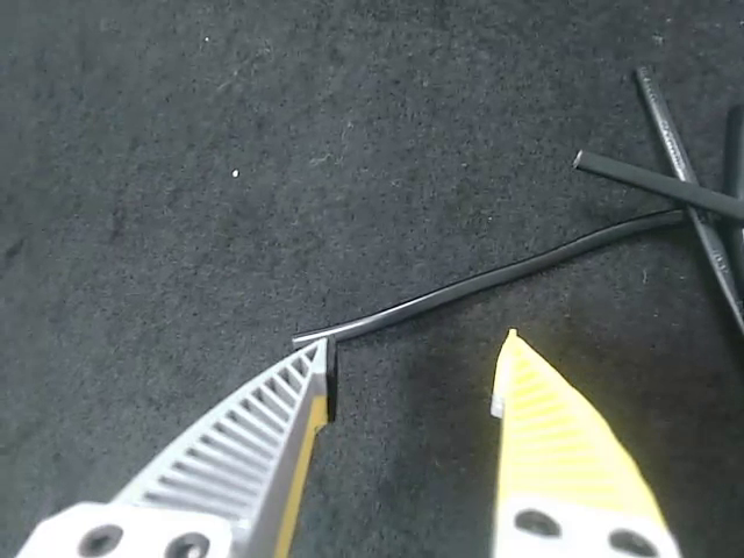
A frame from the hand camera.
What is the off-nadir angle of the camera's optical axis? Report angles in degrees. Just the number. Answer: 10
